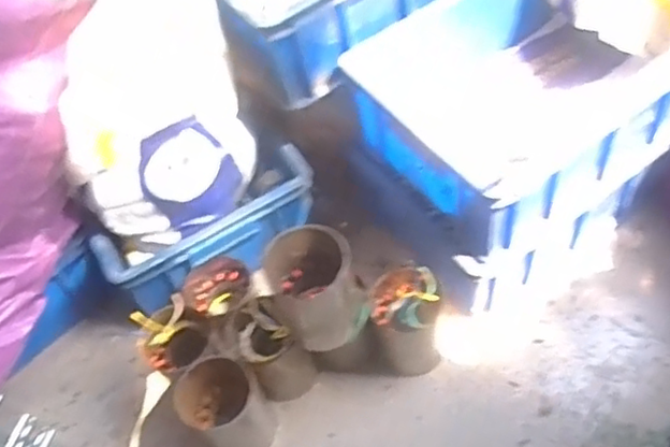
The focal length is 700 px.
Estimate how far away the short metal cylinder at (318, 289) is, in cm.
81.7
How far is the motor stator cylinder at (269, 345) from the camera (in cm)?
91.5
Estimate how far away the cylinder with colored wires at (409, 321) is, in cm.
90.4
